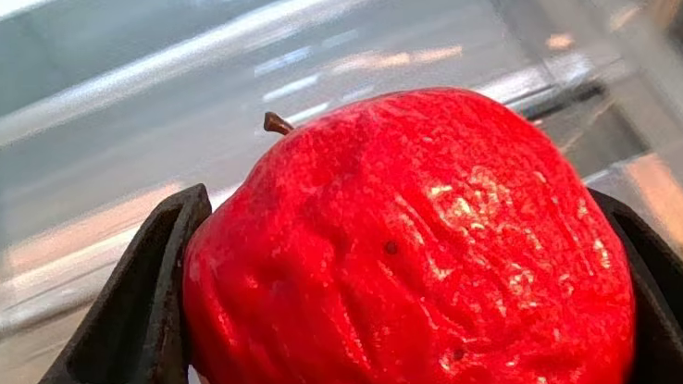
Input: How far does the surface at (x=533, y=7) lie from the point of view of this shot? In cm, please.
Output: 41.7 cm
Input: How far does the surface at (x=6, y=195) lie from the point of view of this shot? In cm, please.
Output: 39.3 cm
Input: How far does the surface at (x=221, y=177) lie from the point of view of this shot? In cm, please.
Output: 40.2 cm
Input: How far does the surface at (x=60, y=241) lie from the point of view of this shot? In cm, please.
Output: 39.8 cm
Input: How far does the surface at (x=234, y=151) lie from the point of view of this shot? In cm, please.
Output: 40.5 cm
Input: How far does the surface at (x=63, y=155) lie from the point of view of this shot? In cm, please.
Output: 39.7 cm
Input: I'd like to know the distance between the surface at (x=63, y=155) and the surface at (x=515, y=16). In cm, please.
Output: 31.9 cm
